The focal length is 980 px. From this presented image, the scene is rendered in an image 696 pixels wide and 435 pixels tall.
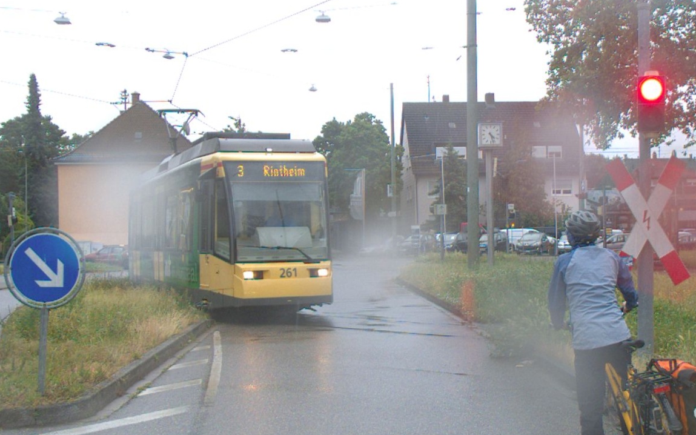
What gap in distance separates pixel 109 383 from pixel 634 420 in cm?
487

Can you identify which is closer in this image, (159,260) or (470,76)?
(159,260)

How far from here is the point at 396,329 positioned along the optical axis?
621 inches

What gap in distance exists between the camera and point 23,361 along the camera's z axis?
10710mm

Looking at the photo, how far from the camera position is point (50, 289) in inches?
342

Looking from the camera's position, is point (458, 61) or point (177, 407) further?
point (458, 61)

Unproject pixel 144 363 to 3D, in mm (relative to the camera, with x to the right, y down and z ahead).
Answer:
(-2246, 1531, 10836)

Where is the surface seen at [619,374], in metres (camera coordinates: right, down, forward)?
(1.75, 0.97, 6.26)

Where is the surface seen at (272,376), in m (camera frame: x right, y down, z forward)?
(-0.82, 1.65, 10.66)

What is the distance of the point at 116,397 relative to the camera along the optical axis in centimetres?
884

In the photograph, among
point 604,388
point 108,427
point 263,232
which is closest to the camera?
point 604,388

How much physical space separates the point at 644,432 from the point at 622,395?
1.92ft

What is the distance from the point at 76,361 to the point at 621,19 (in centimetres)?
2430

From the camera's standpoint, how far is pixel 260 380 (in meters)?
10.4

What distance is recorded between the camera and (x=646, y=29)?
1304 inches

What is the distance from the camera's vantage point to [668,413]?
17.5 feet

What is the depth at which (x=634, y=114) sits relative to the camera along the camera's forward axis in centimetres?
3935

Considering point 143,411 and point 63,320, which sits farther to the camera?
point 63,320

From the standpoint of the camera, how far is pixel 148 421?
8.55 m

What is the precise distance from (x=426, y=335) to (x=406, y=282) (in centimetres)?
1750

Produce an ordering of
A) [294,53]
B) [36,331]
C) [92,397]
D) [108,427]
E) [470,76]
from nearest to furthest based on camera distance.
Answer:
[108,427] < [92,397] < [36,331] < [294,53] < [470,76]

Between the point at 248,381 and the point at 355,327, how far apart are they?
7.25 metres

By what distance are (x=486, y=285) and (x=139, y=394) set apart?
10890 millimetres
